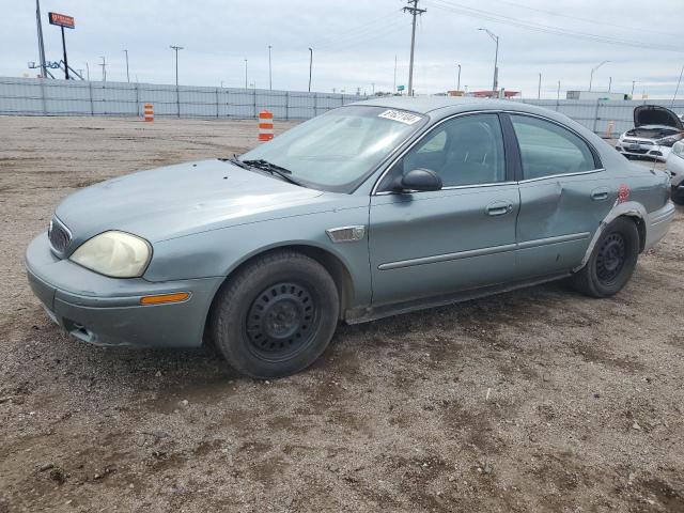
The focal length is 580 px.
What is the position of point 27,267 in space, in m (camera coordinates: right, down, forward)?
(-1.72, 0.06, 3.15)

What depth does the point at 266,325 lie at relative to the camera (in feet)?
10.0

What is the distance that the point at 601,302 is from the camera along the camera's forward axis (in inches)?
183

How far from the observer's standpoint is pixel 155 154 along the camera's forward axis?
44.8 ft

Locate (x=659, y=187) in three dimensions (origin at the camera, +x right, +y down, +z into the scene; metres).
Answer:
(2.64, -0.57, 4.80)

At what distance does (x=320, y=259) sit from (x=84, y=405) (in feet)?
4.60

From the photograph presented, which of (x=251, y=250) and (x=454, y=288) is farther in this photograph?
(x=454, y=288)

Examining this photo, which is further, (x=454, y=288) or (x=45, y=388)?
(x=454, y=288)

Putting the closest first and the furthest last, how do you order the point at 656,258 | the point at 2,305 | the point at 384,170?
the point at 384,170, the point at 2,305, the point at 656,258

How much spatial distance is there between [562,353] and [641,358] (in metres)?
0.49

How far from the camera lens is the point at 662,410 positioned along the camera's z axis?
3.03 m

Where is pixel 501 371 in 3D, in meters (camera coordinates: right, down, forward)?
(0.94, 0.67, 3.39)

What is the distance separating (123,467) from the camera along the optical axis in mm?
2381

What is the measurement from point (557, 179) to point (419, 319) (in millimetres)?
1391

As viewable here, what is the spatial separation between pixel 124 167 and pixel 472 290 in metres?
9.28

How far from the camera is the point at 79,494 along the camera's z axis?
2213 mm

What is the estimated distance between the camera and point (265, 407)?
289cm

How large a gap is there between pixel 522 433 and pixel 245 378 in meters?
1.46

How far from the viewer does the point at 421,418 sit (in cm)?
286

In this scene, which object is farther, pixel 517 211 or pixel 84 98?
pixel 84 98

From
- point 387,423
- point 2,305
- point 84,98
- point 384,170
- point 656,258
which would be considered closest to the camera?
point 387,423

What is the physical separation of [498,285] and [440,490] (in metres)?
1.95

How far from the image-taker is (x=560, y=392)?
10.4 ft
